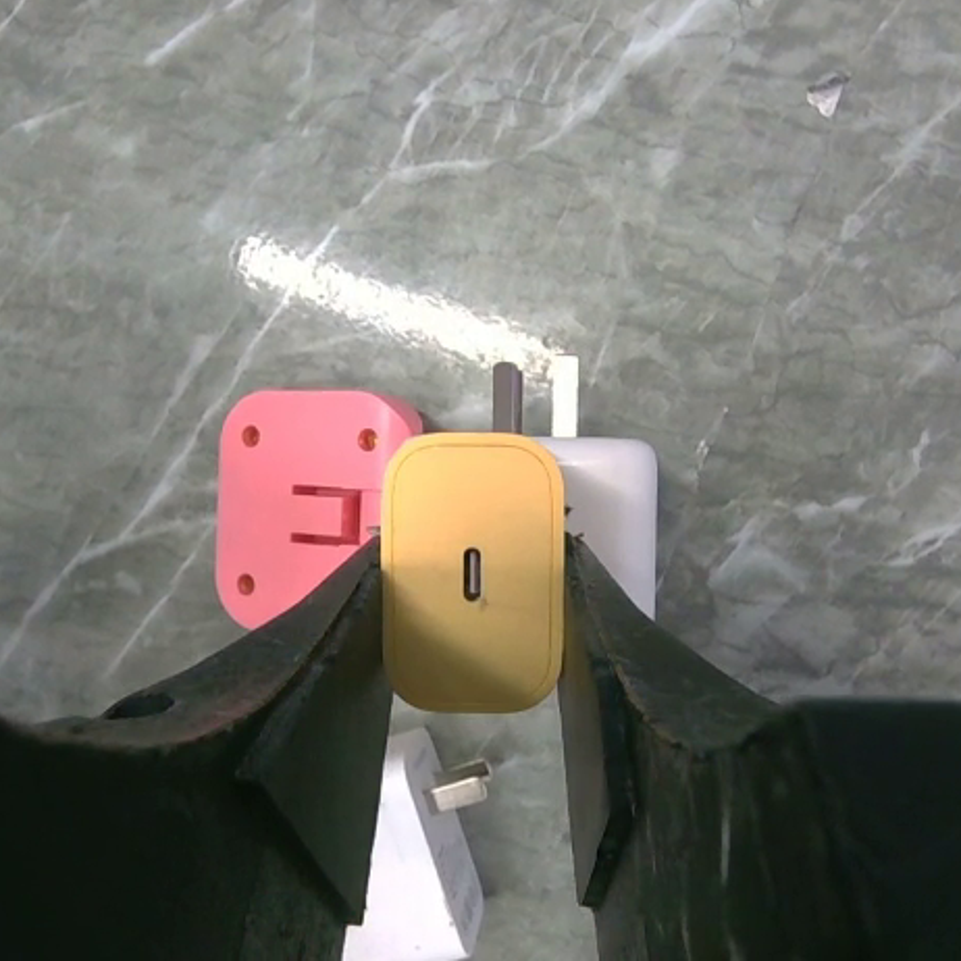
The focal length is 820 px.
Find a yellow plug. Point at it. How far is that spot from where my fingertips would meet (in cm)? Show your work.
Where the fingertips would meet: at (474, 559), depth ≈ 14.9 cm
Yellow plug: at (473, 502), depth ≈ 12.3 cm
Ahead = object depth - fingertip depth = 12.3 - 14.9 = -2.6 cm
Right of the fingertips ≈ 0.1 cm
Down from the fingertips ≈ -1.2 cm
Straight-line distance = √(ahead² + right² + down²) = √((-2.6)² + 0.1² + (-1.2)²) = 2.9 cm
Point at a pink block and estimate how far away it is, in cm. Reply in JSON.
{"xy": [306, 452], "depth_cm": 21.0}
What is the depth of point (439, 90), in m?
0.234
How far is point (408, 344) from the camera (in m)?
0.234
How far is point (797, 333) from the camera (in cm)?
22.3
